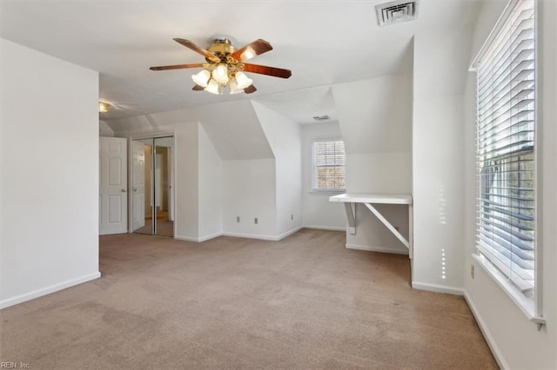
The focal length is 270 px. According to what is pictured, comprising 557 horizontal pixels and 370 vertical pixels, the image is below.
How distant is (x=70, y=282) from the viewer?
9.32ft

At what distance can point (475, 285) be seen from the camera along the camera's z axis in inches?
86.6

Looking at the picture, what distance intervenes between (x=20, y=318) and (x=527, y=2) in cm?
399

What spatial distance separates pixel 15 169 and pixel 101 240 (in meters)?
2.96

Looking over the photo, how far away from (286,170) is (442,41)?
3.42 metres

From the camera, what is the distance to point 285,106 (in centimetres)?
459

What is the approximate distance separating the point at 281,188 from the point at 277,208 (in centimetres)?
43

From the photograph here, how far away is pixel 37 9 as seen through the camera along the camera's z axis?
6.54 feet

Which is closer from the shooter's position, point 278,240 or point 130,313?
point 130,313

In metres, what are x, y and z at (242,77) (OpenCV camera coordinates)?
(-0.34, -1.00, 2.53)

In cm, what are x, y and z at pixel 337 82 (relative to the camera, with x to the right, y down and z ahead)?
(77, -134, 355)

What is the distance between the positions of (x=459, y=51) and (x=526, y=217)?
5.83 ft

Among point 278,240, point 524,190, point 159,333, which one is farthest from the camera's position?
point 278,240

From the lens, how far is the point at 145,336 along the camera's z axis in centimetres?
193

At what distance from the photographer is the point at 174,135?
17.0ft

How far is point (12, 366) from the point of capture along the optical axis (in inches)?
64.6

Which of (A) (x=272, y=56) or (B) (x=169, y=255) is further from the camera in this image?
(B) (x=169, y=255)

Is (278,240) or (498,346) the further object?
(278,240)

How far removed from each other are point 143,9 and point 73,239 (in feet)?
7.88

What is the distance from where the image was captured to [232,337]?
192 cm

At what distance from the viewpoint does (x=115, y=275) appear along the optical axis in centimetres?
317

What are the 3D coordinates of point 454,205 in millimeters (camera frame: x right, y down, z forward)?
(1681, 195, 2580)

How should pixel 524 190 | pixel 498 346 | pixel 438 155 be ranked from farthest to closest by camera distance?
pixel 438 155, pixel 498 346, pixel 524 190
